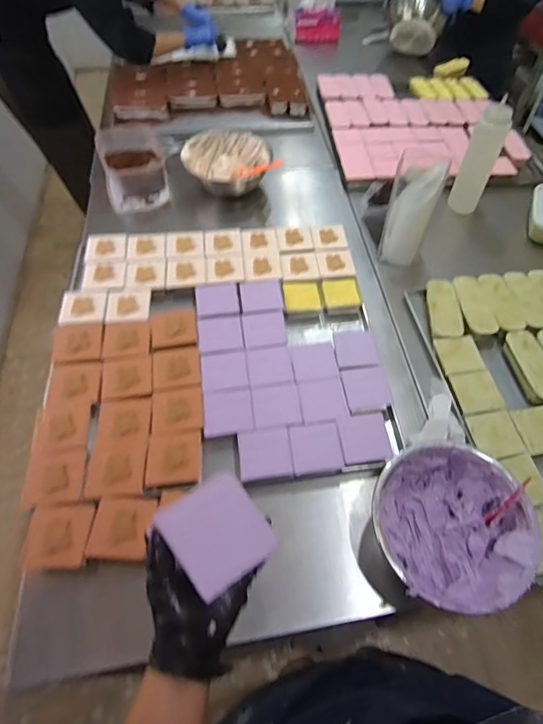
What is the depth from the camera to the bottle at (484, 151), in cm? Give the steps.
Edges: (504, 101), (455, 213)
Real span parallel to the image plane ≈ 30.8 cm
Span in pixels = √((504 − 455)² + (213 − 101)²) = 122 px
Focal length ≈ 430 px
Depth = focal length × real span / span in pixels = 430 × 30.8 / 122 = 108.6 cm
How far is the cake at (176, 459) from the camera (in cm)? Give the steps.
Edges: (146, 459), (202, 459)
Real span parallel to the image plane ≈ 9.1 cm
Span in pixels = 202 − 146 = 56 px
Depth = focal length × real span / span in pixels = 430 × 9.1 / 56 = 69.9 cm
